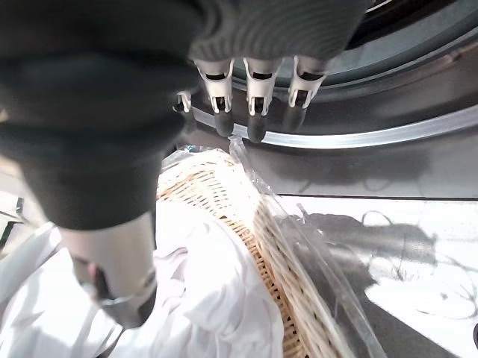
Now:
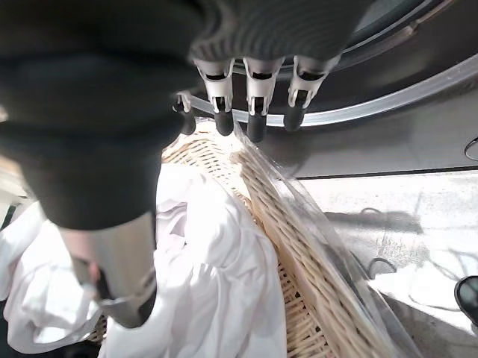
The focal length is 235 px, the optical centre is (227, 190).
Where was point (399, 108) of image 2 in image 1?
[426, 138]
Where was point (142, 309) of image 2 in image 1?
on the gripper
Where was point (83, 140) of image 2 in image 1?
on the gripper
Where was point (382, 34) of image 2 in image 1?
[416, 63]
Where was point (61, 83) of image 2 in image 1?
on the gripper
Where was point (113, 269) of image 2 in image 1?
on the gripper
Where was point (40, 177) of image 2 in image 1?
on the gripper
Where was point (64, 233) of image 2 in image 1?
on the gripper
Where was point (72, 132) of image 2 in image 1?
on the gripper
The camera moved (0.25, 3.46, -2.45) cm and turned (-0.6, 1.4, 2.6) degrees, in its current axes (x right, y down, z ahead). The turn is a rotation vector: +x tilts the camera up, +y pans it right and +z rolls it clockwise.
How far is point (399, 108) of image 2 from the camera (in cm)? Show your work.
Match in image 1: (426, 138)
Lens distortion: small
Without the rotation = (426, 138) rotated by (0.6, -1.4, -2.6) degrees = (414, 128)
Disparity in y = 128 - 108 = 20 px
Pixels from centre = 128 - 190 = -62 px
Depth = (focal length · move down - pixels from centre · move ahead) / disparity = (235 · 3.46 - (-62) · (-2.45)) / 20 = (813.1 - 151.9) / 20 = 661.2 / 20 = 33.1 cm
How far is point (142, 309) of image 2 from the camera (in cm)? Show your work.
Match in image 1: it moves with the camera, so can't triangulate
Estimated depth ≈ 7.7 cm
